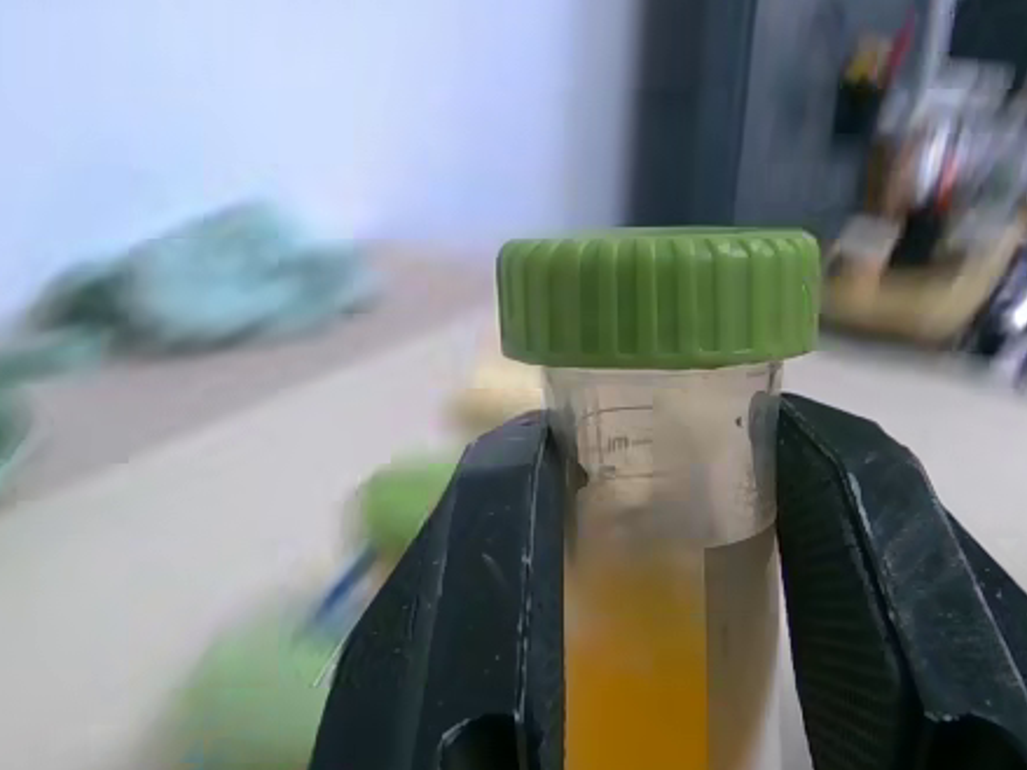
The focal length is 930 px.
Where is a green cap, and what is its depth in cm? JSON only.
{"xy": [700, 298], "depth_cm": 8.2}
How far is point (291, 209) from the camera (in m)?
0.775
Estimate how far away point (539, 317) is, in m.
0.087
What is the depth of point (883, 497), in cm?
7.6
